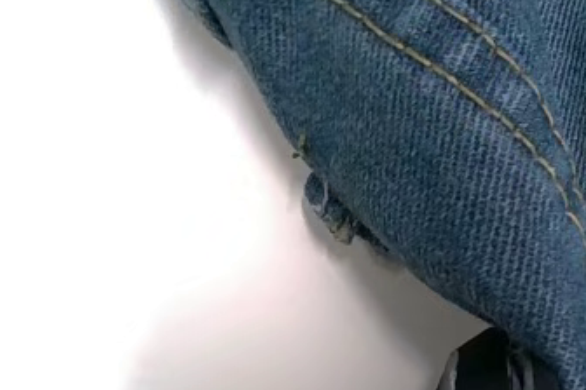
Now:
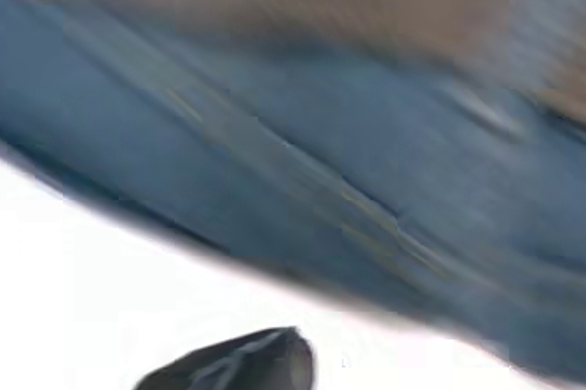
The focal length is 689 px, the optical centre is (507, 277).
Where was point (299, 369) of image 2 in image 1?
on the gripper
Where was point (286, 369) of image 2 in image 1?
on the gripper
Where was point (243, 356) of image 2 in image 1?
on the gripper
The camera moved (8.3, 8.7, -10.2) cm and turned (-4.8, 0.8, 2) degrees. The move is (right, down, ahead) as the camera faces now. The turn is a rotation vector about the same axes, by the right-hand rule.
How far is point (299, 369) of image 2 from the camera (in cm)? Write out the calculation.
Same point in image 1: it moves with the camera, so can't triangulate
Depth ≈ 9.4 cm
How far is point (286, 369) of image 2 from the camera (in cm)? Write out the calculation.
Same point in image 1: it moves with the camera, so can't triangulate
Depth ≈ 8.8 cm
